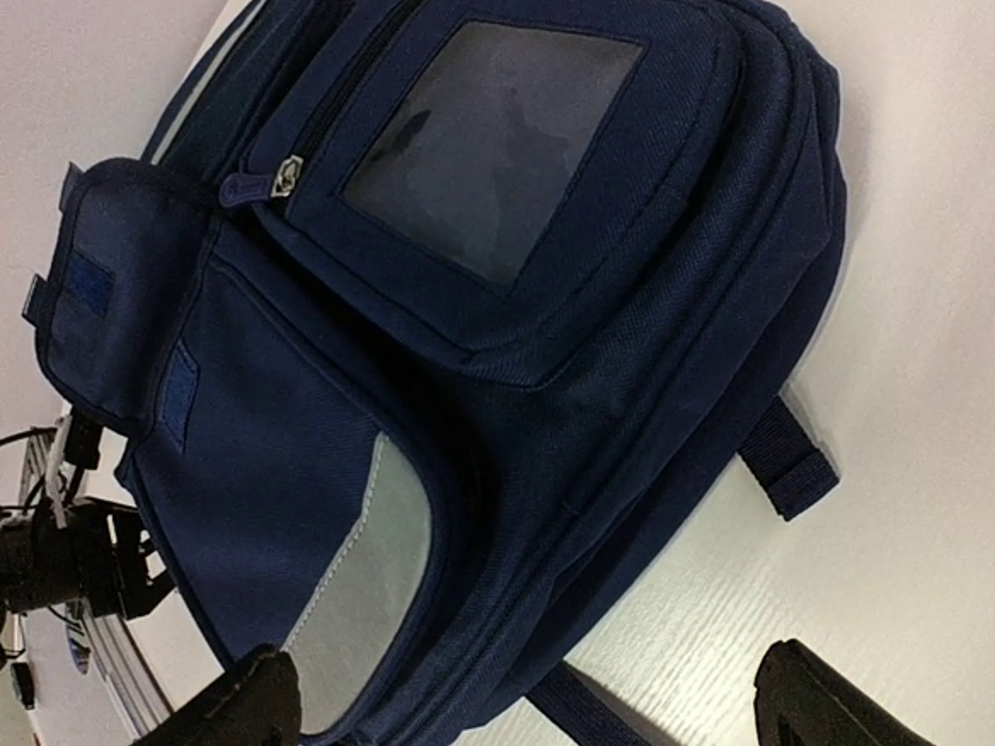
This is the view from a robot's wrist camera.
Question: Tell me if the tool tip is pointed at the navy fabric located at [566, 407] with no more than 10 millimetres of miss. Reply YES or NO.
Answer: NO

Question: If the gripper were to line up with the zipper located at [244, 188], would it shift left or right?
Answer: Left

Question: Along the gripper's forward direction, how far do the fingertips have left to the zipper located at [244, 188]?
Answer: 0.143 metres

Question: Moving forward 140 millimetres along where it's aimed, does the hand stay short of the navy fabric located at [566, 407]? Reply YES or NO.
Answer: NO

